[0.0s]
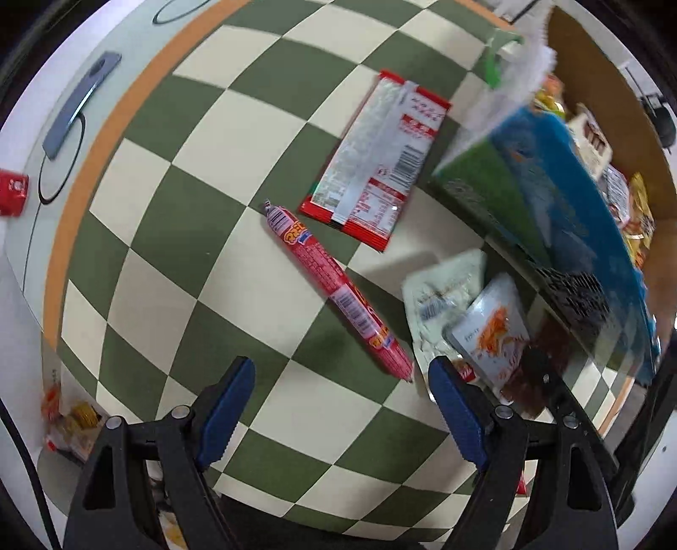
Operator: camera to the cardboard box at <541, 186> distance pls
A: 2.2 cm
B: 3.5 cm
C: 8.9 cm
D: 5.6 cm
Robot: C
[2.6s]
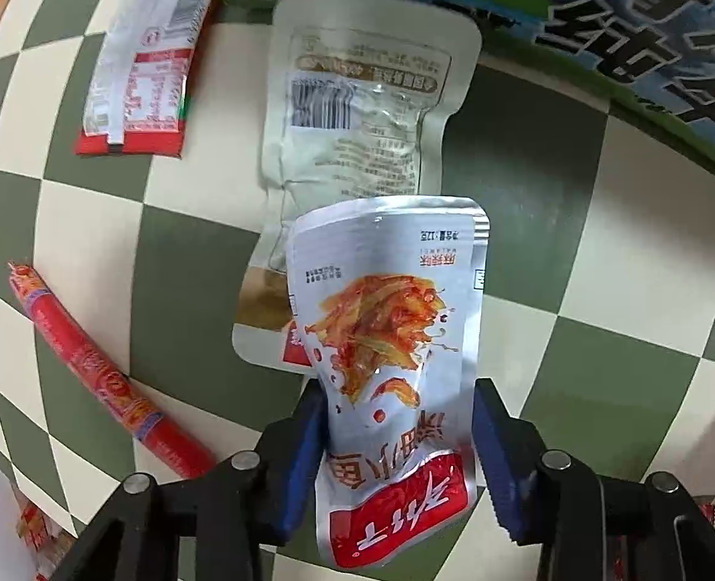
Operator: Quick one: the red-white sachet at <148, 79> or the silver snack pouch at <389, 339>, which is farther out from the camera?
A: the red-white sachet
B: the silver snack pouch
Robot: A
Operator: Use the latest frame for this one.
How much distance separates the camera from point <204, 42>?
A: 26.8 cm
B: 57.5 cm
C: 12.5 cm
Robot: C
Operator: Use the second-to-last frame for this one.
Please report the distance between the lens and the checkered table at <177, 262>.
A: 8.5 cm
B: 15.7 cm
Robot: B
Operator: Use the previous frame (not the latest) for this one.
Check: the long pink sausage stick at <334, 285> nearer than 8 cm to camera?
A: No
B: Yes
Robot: A
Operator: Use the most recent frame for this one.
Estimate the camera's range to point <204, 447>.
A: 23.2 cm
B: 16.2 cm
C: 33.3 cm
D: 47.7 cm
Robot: B
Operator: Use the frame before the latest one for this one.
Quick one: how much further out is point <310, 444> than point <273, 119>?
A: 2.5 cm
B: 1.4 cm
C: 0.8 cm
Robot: A
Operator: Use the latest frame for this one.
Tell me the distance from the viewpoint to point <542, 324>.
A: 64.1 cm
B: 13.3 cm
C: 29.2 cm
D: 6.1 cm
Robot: B
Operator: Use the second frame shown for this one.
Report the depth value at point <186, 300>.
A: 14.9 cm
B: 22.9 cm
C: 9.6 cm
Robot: A
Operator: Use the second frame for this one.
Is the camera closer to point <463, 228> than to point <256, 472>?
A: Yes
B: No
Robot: B
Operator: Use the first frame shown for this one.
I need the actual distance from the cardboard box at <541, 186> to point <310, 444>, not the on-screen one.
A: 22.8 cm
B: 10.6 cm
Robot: A
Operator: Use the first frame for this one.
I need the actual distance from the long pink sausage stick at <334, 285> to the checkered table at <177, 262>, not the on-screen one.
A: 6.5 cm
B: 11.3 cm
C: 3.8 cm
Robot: B
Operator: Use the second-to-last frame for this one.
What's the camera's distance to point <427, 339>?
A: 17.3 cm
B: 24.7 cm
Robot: A
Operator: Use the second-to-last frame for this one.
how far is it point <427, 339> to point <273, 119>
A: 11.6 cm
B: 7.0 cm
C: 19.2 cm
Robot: C
